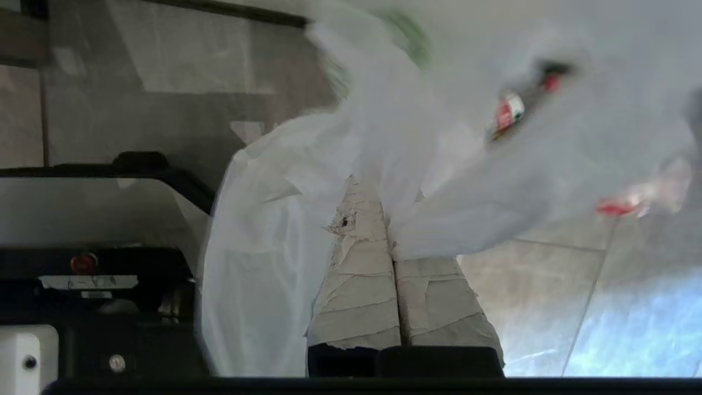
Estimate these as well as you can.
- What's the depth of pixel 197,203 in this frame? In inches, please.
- Around 19.2 inches
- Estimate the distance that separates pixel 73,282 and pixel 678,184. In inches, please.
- Around 44.1 inches
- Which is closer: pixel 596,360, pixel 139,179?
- Pixel 139,179
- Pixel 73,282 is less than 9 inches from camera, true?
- No
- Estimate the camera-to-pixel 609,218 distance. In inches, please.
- Around 31.6 inches
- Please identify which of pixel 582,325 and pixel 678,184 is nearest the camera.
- Pixel 678,184
